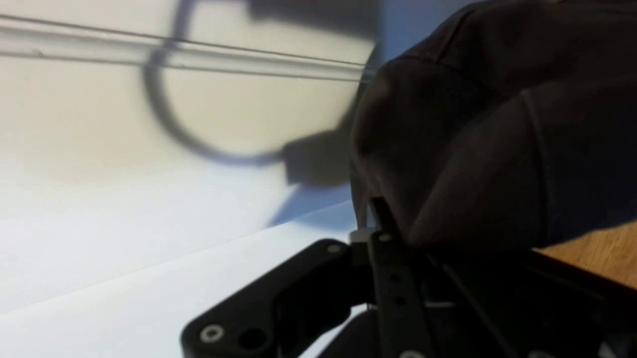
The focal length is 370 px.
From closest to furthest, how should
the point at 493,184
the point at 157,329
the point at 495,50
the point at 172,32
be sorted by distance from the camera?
the point at 493,184 → the point at 495,50 → the point at 172,32 → the point at 157,329

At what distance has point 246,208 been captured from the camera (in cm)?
22.6

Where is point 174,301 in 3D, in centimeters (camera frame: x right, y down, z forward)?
(-8.8, 7.2, 21.8)

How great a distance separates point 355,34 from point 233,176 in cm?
13.2

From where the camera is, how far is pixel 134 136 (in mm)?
170

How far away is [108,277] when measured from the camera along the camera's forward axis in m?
0.19

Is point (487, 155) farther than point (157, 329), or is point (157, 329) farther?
point (157, 329)

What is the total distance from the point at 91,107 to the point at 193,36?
5.7 centimetres

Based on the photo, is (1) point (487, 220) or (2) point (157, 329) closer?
(1) point (487, 220)

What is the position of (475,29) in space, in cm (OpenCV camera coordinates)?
(5.7, -5.7, 13.7)

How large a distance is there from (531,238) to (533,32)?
0.07 m

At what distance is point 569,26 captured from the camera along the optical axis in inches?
4.79

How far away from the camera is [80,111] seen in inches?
6.10

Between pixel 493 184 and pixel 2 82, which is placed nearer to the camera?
pixel 493 184

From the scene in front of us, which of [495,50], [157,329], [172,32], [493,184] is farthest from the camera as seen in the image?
[157,329]

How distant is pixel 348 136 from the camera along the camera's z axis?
10.67 inches

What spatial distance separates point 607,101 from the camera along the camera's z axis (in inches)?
4.14

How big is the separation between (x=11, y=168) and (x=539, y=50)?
204mm

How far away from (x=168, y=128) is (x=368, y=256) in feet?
0.39

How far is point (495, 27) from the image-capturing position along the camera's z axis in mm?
134

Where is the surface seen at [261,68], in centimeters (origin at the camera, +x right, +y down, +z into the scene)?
(-3.4, -6.3, 20.4)

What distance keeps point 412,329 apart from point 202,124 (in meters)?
0.15

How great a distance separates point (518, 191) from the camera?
0.11 meters
